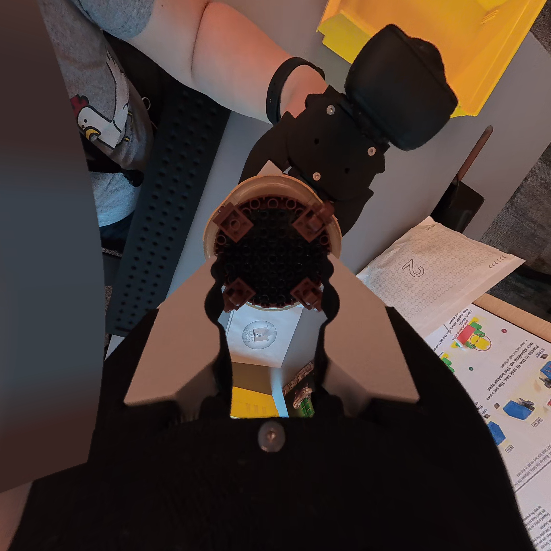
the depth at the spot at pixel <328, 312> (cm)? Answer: 11
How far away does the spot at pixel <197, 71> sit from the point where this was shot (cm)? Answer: 29
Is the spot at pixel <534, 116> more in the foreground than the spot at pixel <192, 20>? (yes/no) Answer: no
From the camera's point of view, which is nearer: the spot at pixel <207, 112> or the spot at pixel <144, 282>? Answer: spot at pixel <207, 112>
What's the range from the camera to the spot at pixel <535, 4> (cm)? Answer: 35
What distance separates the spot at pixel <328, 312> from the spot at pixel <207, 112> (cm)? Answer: 43
